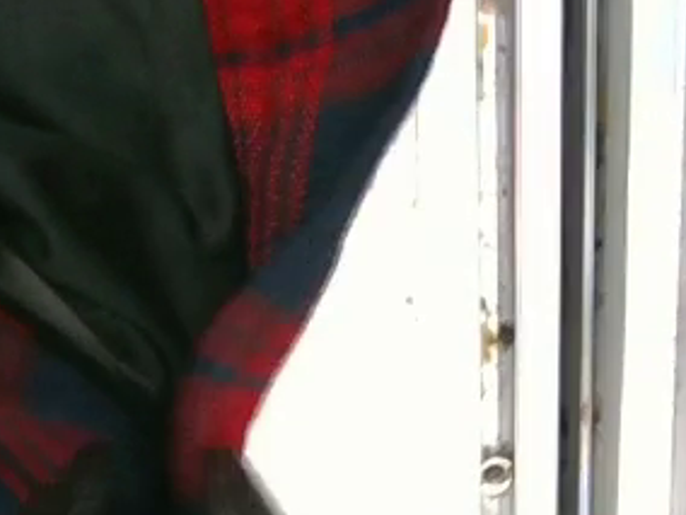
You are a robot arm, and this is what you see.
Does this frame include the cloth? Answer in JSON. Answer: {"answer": true}
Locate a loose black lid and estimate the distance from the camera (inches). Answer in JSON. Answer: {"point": null, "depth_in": null}
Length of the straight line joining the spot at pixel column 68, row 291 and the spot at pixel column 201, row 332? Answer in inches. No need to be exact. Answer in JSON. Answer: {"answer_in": 1}
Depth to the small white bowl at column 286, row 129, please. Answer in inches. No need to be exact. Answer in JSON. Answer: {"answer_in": null}
